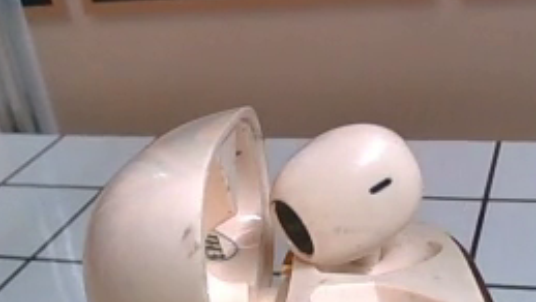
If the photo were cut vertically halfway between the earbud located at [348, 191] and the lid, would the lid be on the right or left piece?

left

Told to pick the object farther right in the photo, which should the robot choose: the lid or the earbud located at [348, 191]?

the earbud

